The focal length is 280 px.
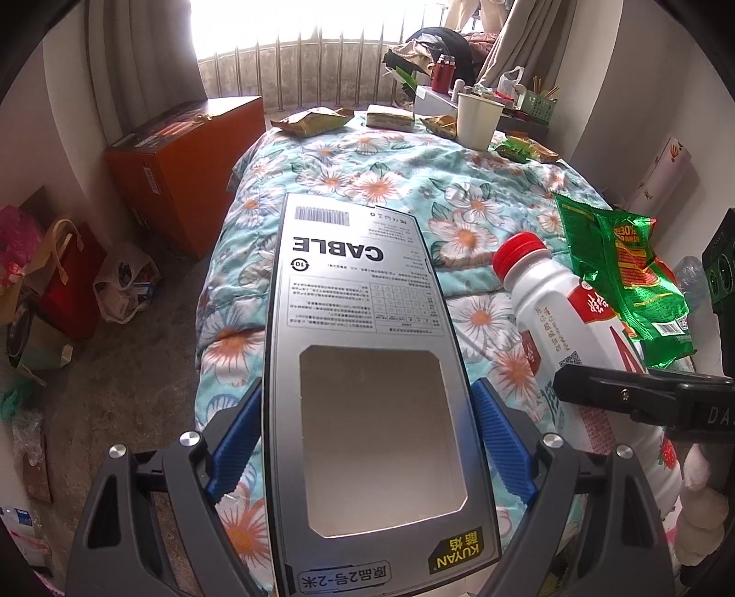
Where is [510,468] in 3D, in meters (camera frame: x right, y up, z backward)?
(0.047, -0.052, -0.073)

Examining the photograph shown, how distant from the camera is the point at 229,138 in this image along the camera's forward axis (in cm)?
68.0

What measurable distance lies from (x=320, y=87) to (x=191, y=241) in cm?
168.7

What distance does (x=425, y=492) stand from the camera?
7.9cm

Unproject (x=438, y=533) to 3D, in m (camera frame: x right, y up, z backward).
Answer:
(0.023, -0.073, -0.069)

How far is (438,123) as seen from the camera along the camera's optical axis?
36.2 cm

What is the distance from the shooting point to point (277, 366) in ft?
0.300

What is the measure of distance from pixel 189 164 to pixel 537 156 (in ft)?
2.767

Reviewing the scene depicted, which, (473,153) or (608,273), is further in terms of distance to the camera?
(473,153)

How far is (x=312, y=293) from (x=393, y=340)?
3.7 cm

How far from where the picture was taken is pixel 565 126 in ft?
2.974

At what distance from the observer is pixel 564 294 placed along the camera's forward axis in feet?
0.393

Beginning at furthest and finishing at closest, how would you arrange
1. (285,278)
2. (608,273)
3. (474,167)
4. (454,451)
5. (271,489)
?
(474,167) > (608,273) > (285,278) > (454,451) > (271,489)

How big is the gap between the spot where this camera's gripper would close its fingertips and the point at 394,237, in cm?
7.7

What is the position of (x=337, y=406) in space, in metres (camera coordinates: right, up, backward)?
(-0.010, -0.032, -0.090)

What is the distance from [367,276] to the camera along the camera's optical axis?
0.415ft

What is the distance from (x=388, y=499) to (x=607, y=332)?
0.123 m

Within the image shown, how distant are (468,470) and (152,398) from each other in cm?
79.5

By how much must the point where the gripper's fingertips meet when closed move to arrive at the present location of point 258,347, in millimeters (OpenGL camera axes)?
(-71, 10, -43)

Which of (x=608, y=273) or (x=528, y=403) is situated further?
(x=608, y=273)

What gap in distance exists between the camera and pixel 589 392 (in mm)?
88

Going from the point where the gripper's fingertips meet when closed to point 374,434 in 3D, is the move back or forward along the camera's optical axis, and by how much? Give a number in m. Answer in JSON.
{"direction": "back", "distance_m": 0.043}

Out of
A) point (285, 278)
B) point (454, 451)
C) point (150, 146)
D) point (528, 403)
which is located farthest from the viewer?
point (150, 146)

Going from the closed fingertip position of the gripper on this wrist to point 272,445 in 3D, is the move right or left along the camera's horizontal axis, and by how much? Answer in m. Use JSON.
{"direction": "left", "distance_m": 0.029}

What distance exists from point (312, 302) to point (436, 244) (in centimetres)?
15.1

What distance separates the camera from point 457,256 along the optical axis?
0.738ft
